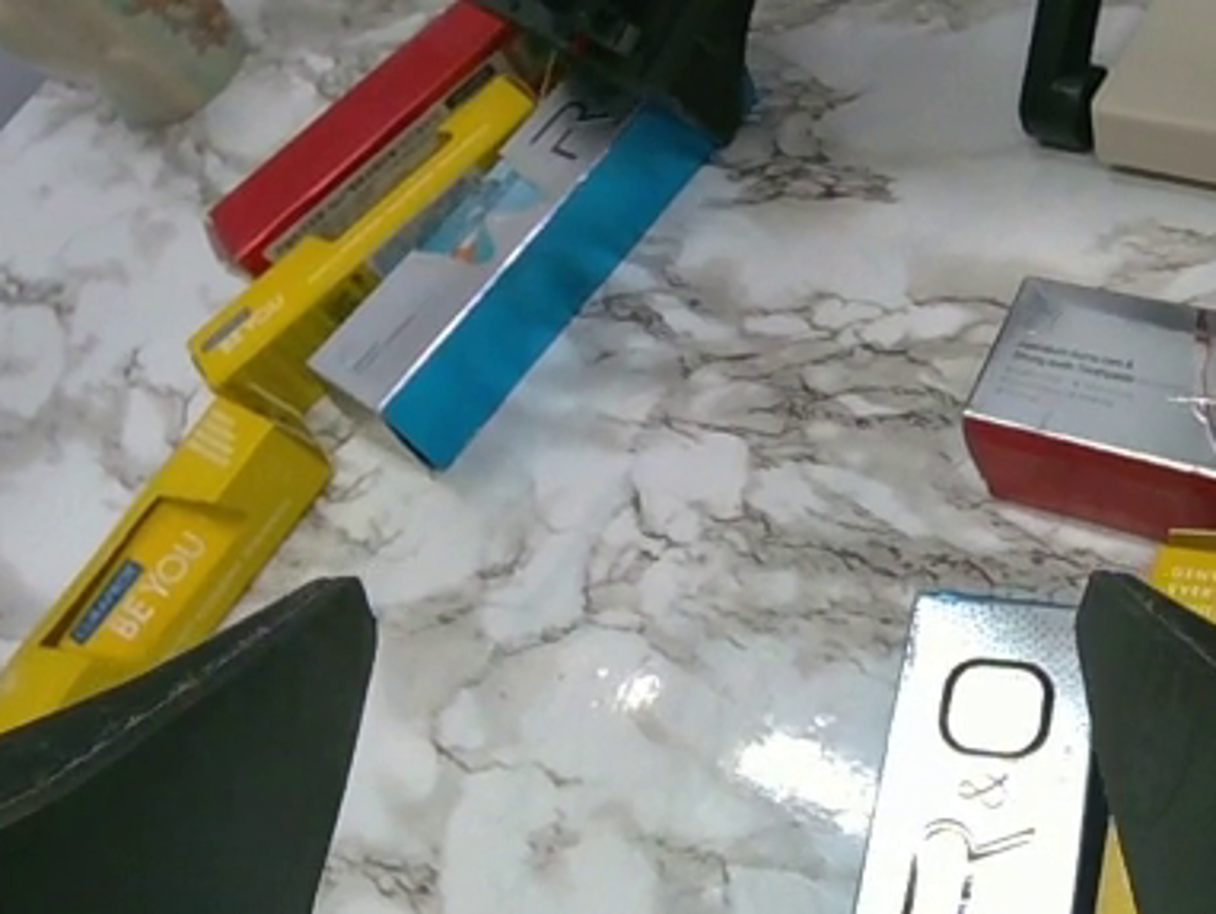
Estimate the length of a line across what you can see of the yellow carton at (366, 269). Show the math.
True span ≈ 13.1 cm
Opposite edges: (226, 394), (495, 155)
Span in pixels = sqrt((495 - 226)^2 + (394 - 155)^2) = 360 px
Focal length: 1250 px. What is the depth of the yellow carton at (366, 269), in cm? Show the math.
Depth = focal length * true span / span in pixels = 1250 * 13.1 / 360 = 45.5 cm
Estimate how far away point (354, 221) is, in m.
0.46
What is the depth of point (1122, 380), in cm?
31.1
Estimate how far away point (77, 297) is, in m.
0.58
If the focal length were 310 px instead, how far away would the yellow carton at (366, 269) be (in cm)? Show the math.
Depth = focal length * true span / span in pixels = 310 * 13.1 / 360 = 11.3 cm
